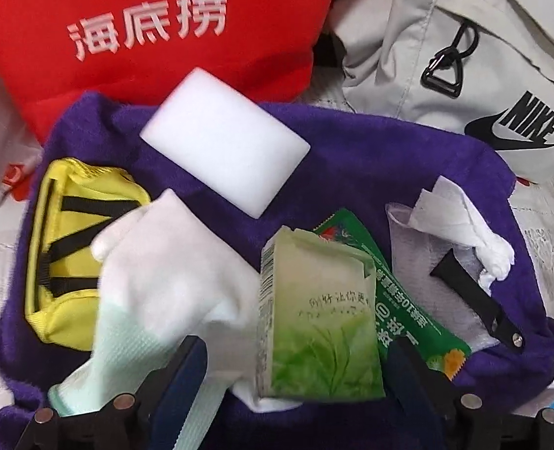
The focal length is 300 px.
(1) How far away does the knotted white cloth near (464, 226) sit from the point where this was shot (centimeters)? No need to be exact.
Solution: Approximately 18 cm.
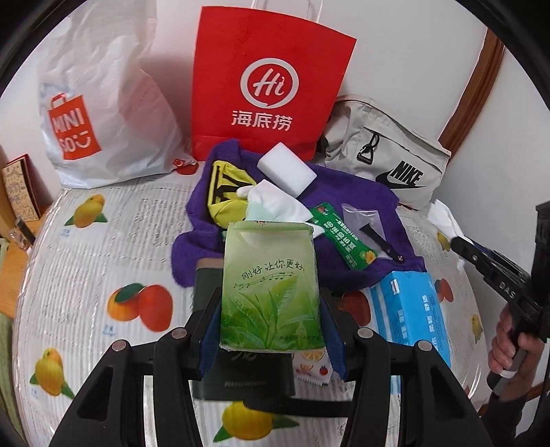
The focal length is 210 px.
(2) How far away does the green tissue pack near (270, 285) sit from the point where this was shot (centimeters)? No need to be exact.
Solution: Approximately 10 cm.
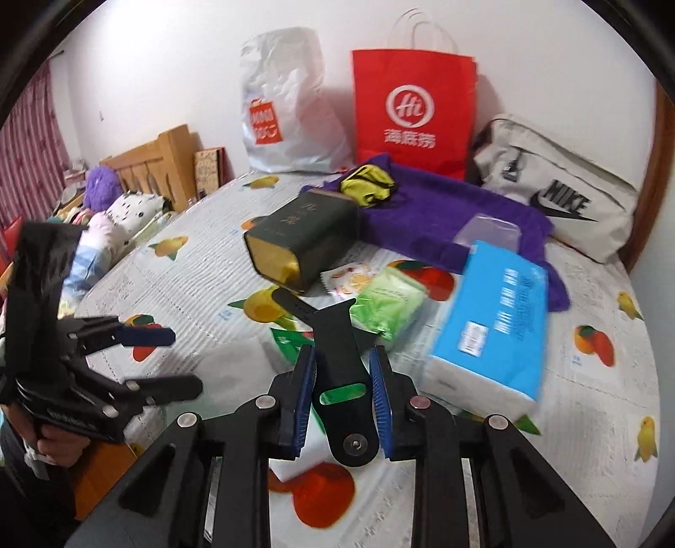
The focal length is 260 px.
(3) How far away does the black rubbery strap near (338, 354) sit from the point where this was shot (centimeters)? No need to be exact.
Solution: Approximately 13 cm.
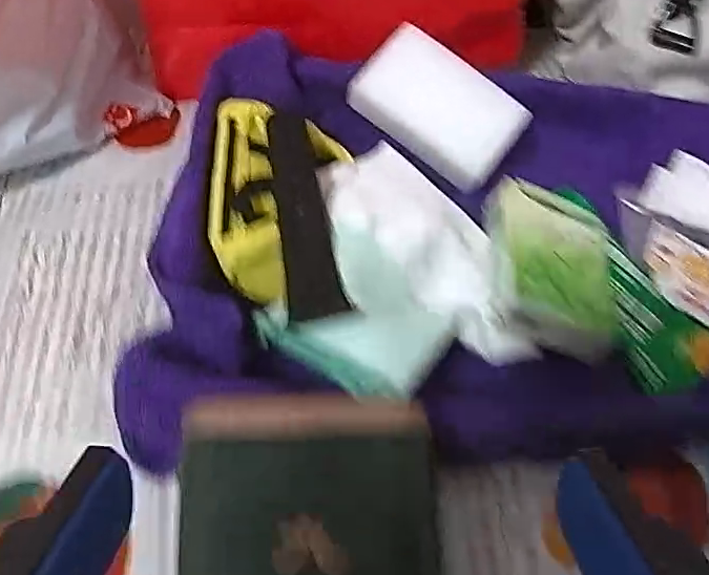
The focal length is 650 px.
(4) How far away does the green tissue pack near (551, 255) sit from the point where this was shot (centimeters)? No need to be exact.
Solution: Approximately 26 cm.
